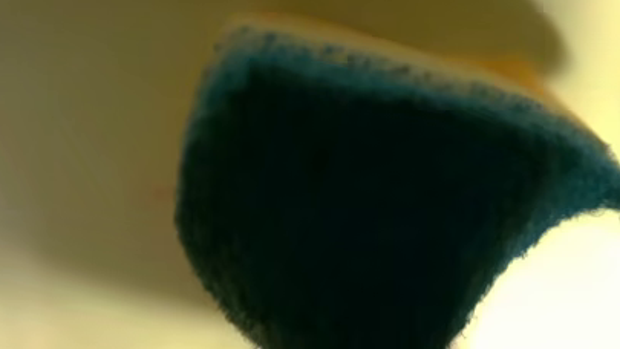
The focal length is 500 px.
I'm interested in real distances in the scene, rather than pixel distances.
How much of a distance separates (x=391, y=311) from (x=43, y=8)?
69mm

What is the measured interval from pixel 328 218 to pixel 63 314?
0.200 ft

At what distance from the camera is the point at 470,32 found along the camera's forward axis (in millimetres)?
89

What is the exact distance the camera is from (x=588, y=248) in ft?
0.358

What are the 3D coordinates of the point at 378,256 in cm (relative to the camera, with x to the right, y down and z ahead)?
(1.0, 1.2, 7.1)

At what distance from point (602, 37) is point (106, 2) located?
0.088 metres

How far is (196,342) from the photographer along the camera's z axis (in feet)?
0.348

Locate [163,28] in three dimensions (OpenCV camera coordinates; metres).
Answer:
(-0.023, -0.023, 0.082)

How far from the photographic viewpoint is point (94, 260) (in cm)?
9.7

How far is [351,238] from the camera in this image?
72mm

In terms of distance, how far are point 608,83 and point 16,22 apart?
10.6cm

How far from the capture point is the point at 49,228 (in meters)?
0.094

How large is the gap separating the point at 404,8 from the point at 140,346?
0.278 ft

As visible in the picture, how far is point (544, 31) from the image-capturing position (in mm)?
90

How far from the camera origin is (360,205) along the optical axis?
7.2 centimetres

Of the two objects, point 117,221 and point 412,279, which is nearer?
point 412,279

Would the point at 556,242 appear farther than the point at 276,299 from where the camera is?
Yes

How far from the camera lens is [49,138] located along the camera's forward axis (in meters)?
0.087

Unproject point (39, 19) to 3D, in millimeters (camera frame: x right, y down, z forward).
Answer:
(-41, -23, 79)

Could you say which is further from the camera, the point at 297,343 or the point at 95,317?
the point at 95,317
